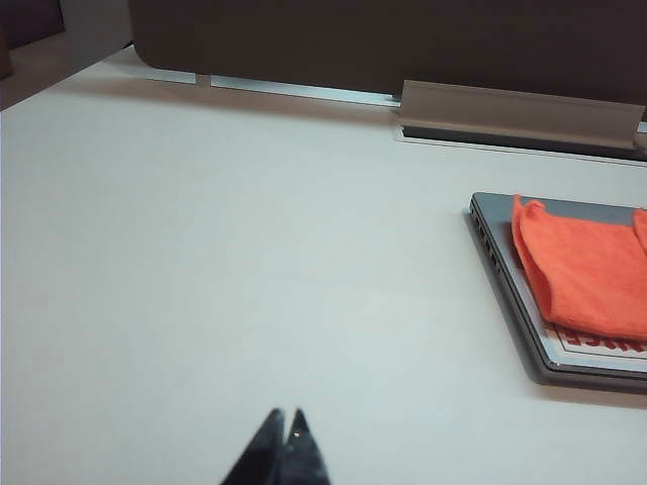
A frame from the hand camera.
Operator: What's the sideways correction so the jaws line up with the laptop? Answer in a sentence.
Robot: I'd say 6.1 in right.
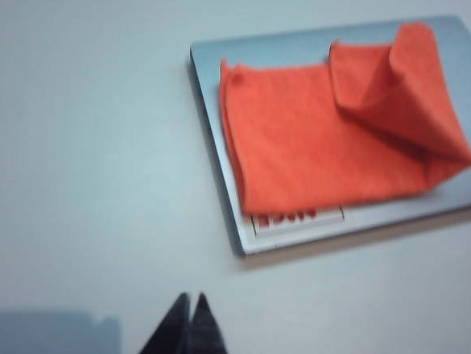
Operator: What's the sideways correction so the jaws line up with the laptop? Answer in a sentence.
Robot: I'd say 3.5 in right.
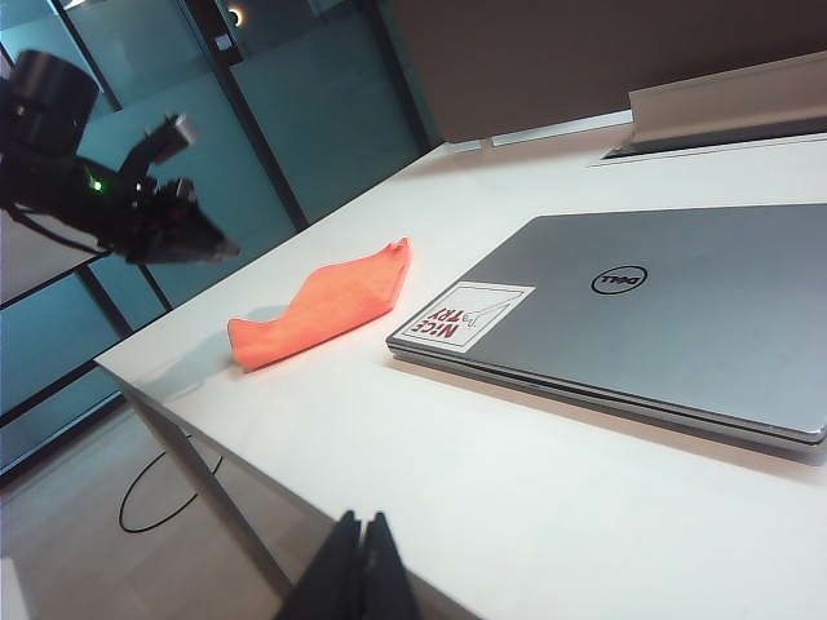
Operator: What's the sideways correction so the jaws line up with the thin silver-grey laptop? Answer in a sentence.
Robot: I'd say 6.6 in right.
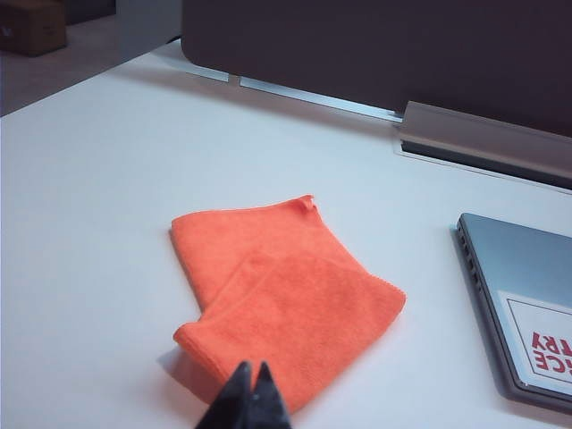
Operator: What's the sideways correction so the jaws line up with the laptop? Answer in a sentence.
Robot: I'd say 9.0 in right.
